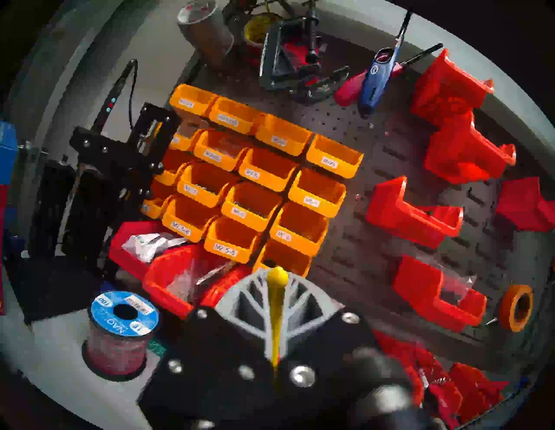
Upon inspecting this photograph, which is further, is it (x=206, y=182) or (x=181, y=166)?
(x=206, y=182)

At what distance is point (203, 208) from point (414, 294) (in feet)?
1.412

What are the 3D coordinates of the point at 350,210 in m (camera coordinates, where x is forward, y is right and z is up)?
(0.434, 0.153, 0.011)

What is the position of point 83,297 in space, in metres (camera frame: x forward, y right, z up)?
(0.313, -0.348, -0.146)

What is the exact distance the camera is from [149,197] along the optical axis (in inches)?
13.99

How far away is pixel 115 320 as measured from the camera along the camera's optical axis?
227mm

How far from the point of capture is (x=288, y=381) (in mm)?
52

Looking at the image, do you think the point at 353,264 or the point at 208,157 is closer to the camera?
the point at 208,157

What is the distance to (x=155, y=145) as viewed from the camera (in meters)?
0.352

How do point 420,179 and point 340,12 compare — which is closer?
point 420,179

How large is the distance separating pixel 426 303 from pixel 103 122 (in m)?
0.552

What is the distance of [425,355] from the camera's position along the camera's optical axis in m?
0.366

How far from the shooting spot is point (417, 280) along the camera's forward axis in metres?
0.331

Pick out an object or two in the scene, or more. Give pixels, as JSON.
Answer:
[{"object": "yellow-handled pliers", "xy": [276, 312]}]

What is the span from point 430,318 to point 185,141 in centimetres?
52.7

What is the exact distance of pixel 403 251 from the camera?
1.378ft

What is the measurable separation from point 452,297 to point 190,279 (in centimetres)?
43.5

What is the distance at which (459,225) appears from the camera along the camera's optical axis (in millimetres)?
261
